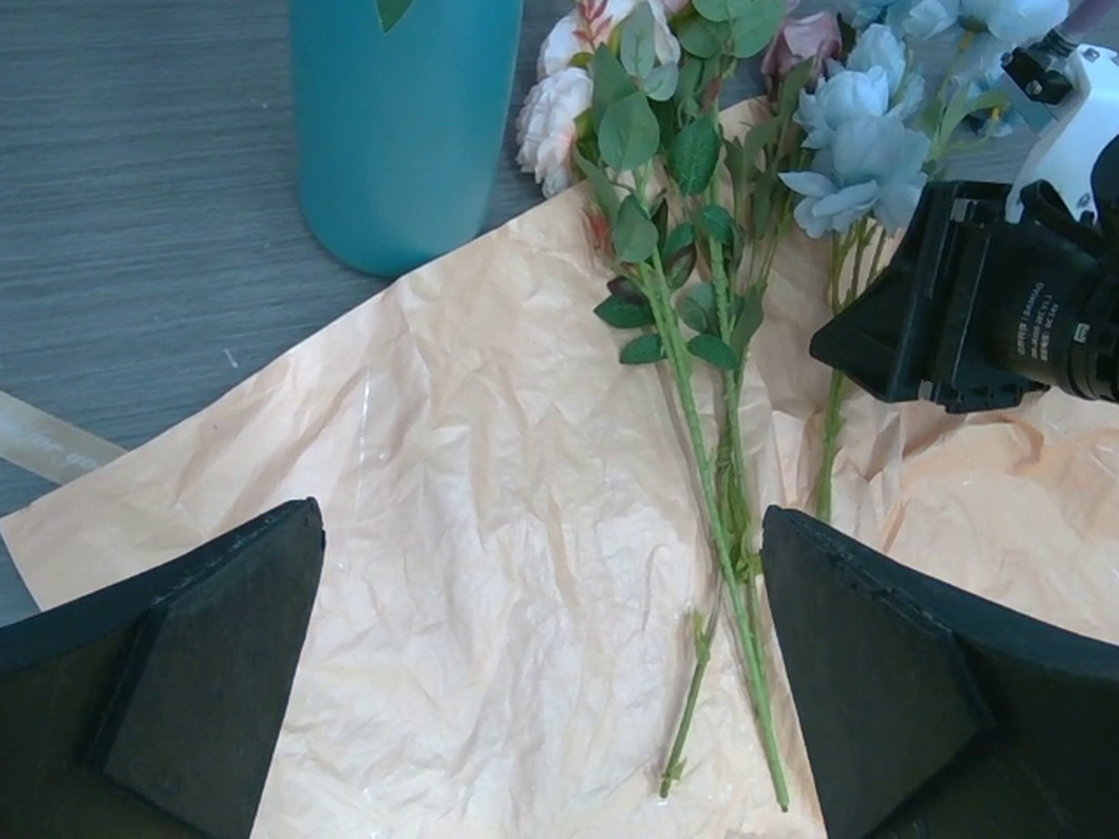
Suppose a sound pulse were emitted from the camera. Which would it hit sooner, the vase or the pale rose at (560, 97)?
(A) the vase
(B) the pale rose
Answer:
A
Suppose you list the objects from nearest to farthest relative to the camera. Is the pale rose at (560, 97) listed earlier than the vase?
(A) yes
(B) no
Answer:
B
